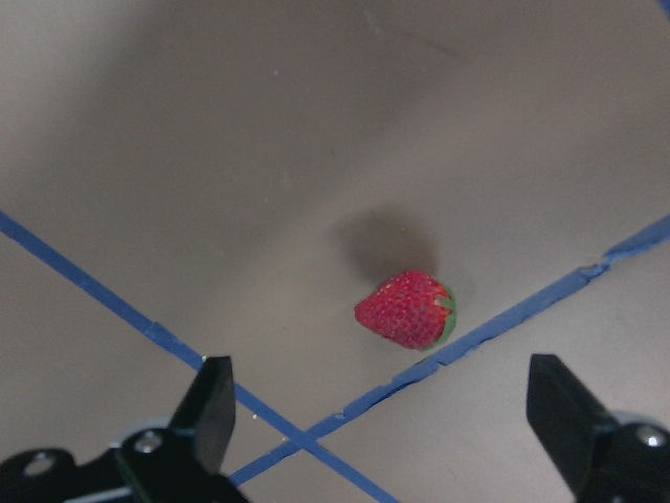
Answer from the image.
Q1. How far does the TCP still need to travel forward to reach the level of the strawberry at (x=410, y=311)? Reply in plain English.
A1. The gripper's remaining advance to be level with the strawberry at (x=410, y=311) is 24 millimeters.

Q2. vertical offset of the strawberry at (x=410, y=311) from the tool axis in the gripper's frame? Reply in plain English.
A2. In the wrist camera image, the vertical offset of the strawberry at (x=410, y=311) from the gripper's pointing line is 11 millimeters up.

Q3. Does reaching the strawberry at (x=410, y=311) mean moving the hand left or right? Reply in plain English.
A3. With respect to the fingers, the strawberry at (x=410, y=311) is located on the right.

